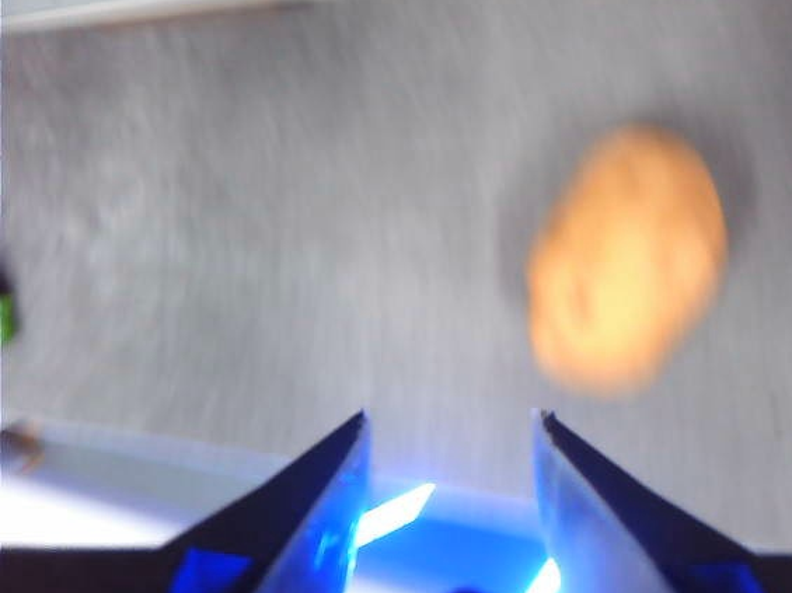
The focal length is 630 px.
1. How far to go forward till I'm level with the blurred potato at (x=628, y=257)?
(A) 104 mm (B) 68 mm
(A) 104 mm
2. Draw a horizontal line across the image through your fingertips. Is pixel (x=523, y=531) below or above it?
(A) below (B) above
(A) below
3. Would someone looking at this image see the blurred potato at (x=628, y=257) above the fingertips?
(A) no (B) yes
(B) yes
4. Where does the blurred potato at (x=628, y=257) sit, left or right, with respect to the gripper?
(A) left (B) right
(B) right
